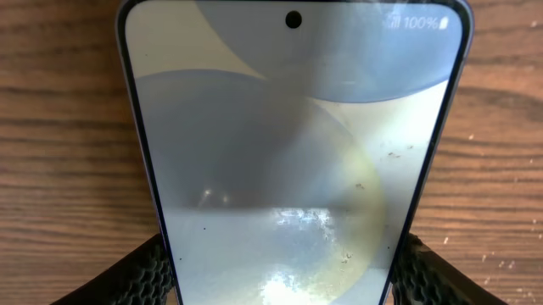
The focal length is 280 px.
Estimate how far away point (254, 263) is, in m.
0.09
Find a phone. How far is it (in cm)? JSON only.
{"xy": [293, 91], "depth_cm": 6.3}
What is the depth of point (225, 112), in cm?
6.6
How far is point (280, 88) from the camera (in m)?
0.06
